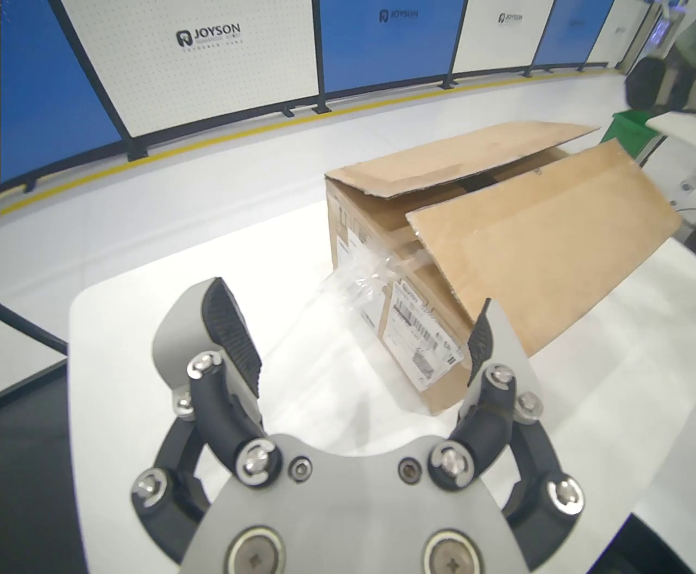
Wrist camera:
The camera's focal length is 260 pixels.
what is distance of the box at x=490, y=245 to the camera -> 185 mm
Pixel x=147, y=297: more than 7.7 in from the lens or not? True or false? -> True
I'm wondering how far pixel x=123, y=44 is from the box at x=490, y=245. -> 2373 mm
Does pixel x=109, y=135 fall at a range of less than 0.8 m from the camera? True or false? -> False
